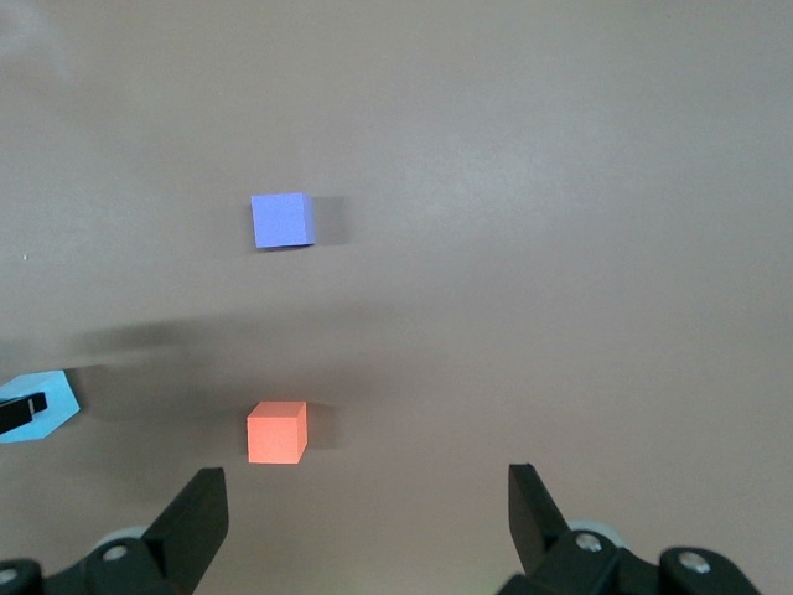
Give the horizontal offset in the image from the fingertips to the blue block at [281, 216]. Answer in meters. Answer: 0.121 meters left or so.
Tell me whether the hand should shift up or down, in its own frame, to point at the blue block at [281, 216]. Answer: It's up in the gripper's frame.
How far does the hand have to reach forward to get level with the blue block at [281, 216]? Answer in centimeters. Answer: I'd say 40.3 centimeters.
